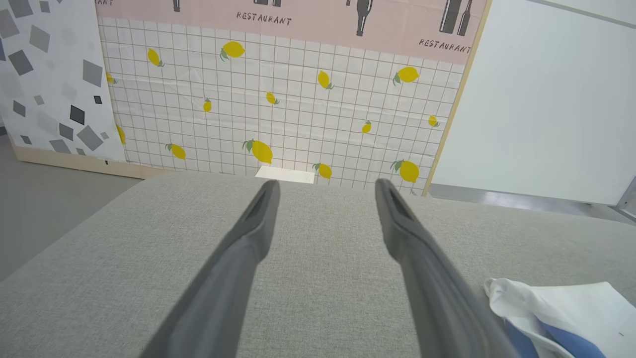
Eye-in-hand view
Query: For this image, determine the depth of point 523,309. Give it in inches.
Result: 9.3 in
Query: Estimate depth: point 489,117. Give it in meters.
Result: 1.047 m
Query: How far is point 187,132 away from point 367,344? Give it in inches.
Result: 38.5 in
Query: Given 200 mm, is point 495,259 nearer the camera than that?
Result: No
